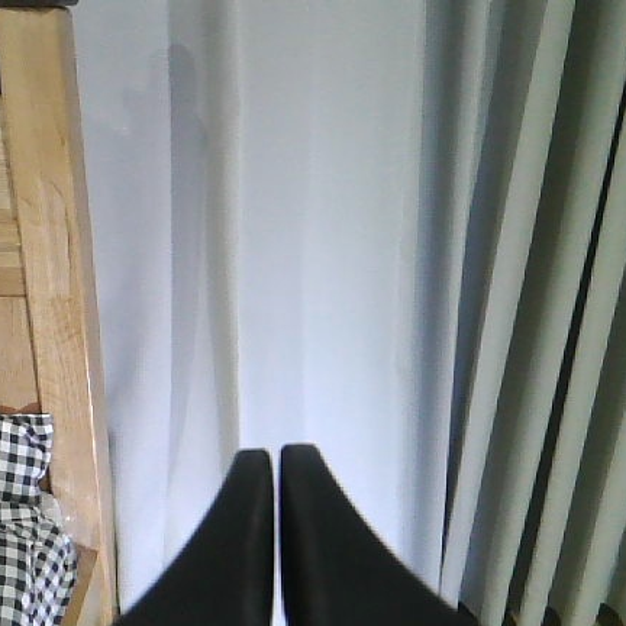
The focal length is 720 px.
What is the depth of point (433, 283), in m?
1.001
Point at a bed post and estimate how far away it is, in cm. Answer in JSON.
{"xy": [32, 36], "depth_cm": 68.3}
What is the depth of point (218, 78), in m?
0.798
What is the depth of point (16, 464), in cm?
81.9
